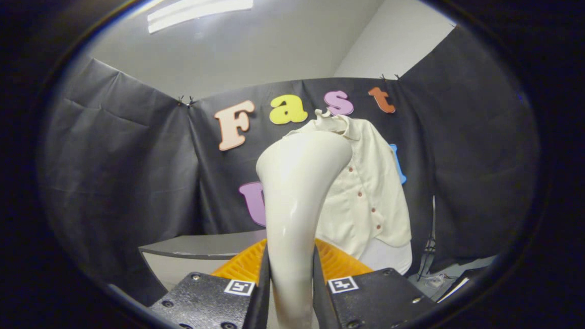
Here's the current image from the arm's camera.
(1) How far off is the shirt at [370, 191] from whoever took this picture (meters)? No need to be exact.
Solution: The shirt at [370, 191] sits about 0.51m away.
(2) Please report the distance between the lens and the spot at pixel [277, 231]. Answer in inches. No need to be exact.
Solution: The spot at pixel [277, 231] sits about 4in away.
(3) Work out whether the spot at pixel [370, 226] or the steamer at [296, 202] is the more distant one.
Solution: I'd go with the spot at pixel [370, 226].
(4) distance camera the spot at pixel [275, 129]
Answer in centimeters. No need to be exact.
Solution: 94cm from the camera.
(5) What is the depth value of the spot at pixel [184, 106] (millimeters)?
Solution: It's about 949mm away.
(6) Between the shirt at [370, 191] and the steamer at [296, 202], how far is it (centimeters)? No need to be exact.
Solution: The distance is about 48cm.
